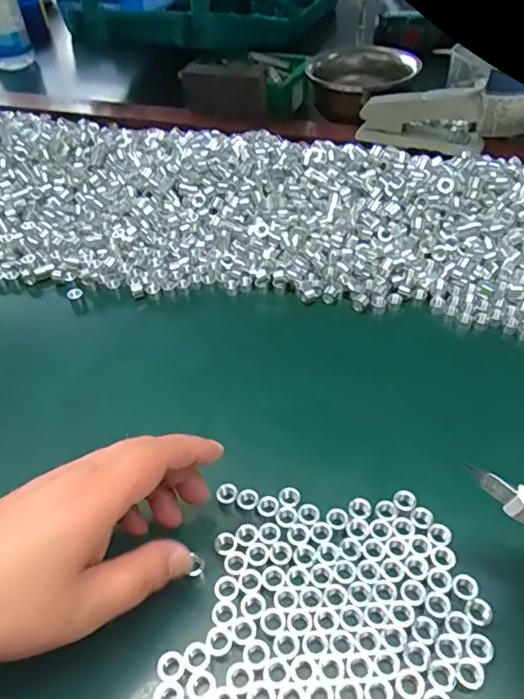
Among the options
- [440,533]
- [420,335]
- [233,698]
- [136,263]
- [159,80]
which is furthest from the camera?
[159,80]

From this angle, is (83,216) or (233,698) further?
(83,216)

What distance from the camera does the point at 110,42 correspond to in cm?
79.4

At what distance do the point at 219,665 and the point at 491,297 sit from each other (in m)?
0.31

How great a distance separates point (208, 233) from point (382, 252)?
150 millimetres

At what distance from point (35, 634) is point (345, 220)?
1.196 ft

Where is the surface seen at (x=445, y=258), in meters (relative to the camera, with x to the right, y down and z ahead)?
(0.147, -0.073, 0.436)

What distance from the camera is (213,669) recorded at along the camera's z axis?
0.807 feet

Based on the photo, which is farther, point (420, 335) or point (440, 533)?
point (420, 335)

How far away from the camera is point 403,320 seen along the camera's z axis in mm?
419

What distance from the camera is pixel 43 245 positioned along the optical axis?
1.602ft

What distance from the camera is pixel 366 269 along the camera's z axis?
438 mm

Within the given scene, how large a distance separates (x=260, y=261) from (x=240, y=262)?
0.02m

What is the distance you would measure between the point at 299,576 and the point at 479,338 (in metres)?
0.23

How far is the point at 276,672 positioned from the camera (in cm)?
24.3

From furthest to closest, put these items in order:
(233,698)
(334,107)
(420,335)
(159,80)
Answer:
1. (159,80)
2. (334,107)
3. (420,335)
4. (233,698)

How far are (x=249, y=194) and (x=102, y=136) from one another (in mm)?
172

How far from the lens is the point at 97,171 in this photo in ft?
1.72

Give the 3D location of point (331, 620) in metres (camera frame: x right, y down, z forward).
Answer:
(0.033, 0.128, 0.257)

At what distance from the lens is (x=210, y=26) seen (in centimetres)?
69.1

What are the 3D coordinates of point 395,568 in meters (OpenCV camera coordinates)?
(0.067, 0.110, 0.273)

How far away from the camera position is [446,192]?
0.45 metres

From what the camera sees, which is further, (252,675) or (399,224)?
(399,224)
